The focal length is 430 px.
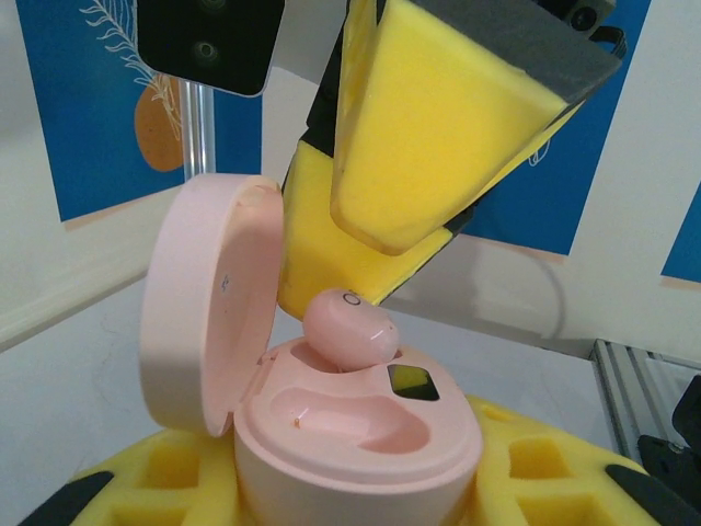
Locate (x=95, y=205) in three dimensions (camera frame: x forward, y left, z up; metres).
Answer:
(0.625, 0.374, 0.083)

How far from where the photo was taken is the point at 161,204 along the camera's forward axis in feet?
2.476

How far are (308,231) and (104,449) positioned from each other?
0.411m

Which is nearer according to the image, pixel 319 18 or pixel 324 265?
pixel 324 265

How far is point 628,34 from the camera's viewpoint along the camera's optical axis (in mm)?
526

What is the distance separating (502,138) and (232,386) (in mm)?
59

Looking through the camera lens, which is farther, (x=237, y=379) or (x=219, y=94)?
(x=219, y=94)

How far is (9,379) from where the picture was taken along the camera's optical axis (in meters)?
0.479

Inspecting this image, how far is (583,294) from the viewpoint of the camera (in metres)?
0.659

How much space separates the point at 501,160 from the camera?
0.231ft

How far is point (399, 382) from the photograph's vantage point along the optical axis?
0.245 ft

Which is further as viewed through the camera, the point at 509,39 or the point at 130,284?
the point at 130,284

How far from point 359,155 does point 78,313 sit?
2.176ft

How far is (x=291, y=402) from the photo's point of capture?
67mm

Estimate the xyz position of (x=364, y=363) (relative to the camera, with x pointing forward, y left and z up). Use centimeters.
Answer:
(8.1, -0.2, -1.9)

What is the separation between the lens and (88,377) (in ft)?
1.620

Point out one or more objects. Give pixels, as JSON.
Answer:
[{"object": "pink case", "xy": [362, 449]}]

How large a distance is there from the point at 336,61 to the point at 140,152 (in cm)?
64.9
